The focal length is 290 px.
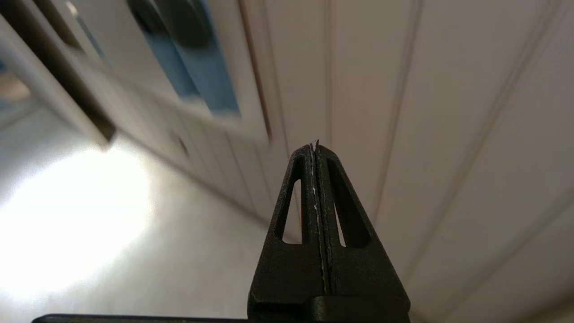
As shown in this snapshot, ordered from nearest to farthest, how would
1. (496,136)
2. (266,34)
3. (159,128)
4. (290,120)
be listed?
(496,136)
(266,34)
(290,120)
(159,128)

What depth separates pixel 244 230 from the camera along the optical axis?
3.920 feet

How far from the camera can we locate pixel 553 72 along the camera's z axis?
0.903ft

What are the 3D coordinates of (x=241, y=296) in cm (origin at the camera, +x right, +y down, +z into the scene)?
(-16.7, 46.4, 103.7)

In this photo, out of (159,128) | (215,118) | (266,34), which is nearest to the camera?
(266,34)

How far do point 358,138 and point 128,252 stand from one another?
1121 mm

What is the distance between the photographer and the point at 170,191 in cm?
135.8

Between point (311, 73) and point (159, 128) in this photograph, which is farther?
point (159, 128)

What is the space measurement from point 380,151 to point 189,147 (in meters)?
0.676

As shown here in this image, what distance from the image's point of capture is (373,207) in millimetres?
581

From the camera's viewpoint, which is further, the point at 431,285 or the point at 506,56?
the point at 431,285

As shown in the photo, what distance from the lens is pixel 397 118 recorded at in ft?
1.347

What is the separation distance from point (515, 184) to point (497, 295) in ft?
0.956

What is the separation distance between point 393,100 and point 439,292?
0.497 metres

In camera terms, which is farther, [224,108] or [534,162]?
[224,108]

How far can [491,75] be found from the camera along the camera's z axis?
307 millimetres

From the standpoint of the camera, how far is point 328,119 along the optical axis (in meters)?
0.489

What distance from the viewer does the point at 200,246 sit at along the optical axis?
1.193 meters

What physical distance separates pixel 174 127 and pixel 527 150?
33.98 inches

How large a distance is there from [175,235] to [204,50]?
0.920 m

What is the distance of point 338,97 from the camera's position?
0.446 meters

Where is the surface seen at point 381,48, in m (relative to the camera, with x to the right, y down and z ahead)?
(0.116, -0.147, 0.358)

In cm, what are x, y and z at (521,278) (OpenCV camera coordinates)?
(38.8, 18.5, 47.7)
